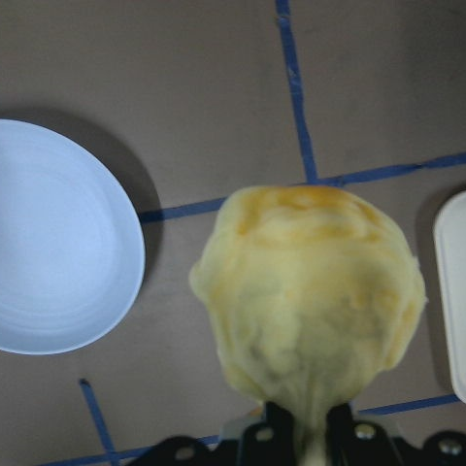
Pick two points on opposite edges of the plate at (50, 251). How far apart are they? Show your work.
Actual size ~ 19.2 cm
Opposite edges: (49, 130), (49, 352)
Size in pixels = 352 - 130 = 222 px
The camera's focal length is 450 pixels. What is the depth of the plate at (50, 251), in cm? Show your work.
Depth = focal length * actual size / size in pixels = 450 * 19.2 / 222 = 38.9 cm
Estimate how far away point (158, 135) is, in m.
0.37
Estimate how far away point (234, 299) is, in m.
0.15
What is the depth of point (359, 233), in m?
0.15
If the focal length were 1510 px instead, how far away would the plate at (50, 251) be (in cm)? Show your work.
Depth = focal length * actual size / size in pixels = 1510 * 19.2 / 222 = 130.6 cm
